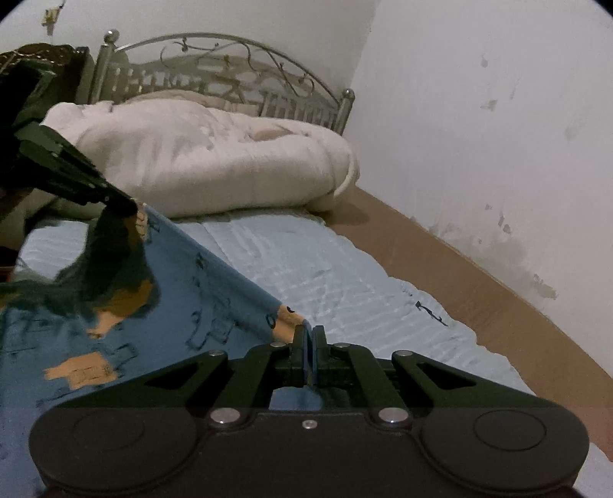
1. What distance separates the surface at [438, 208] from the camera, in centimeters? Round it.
126cm
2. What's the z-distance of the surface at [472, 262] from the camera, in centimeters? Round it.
106cm
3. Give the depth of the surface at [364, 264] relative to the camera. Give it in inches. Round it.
24in
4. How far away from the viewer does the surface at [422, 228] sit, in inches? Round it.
50in
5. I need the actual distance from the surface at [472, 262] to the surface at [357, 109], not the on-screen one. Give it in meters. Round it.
1.19m
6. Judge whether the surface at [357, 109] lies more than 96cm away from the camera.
Yes
